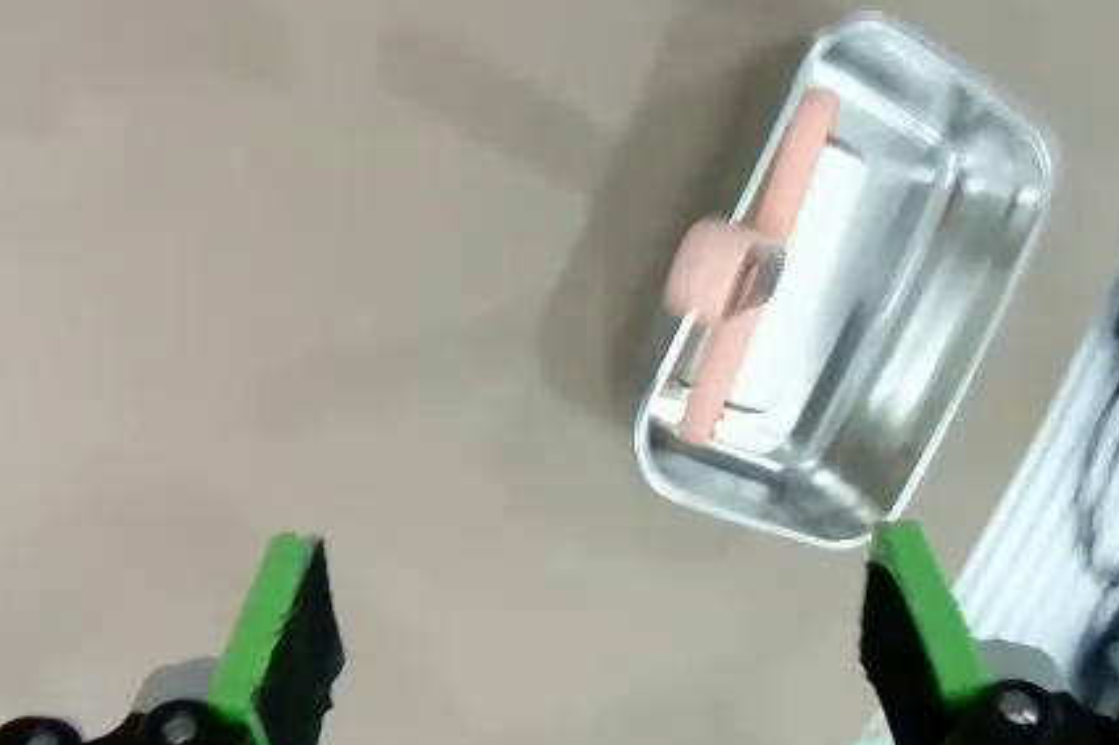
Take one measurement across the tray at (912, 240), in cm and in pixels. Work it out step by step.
Physical size ≈ 18.8 cm
Opposite edges: (743, 522), (960, 66)
Apparent size = sqrt((960 - 743)^2 + (522 - 66)^2) = 505 px
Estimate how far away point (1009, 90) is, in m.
0.401
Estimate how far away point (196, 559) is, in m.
0.348
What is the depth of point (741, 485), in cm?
37.1
